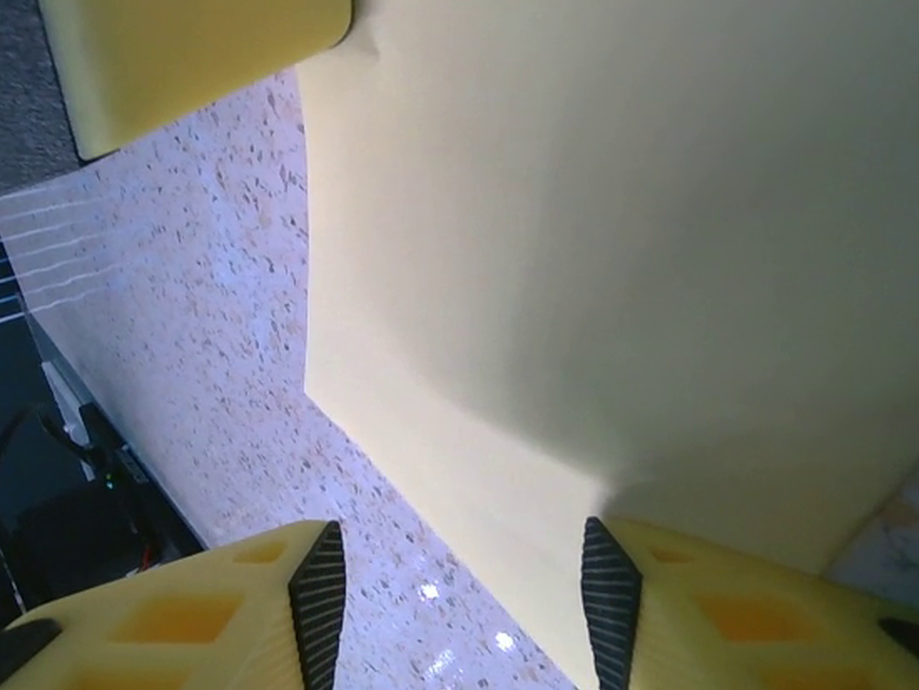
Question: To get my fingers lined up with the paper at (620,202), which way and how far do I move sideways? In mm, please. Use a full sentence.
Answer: With respect to the gripper tips, the lateral displacement of the paper at (620,202) is 17 mm right.

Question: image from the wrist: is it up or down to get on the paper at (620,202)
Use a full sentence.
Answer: The gripper, to aim squarely at the paper at (620,202), must move in the image up.

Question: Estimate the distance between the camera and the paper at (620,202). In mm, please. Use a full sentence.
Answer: The picture puts the paper at (620,202) at a depth of 73 mm.

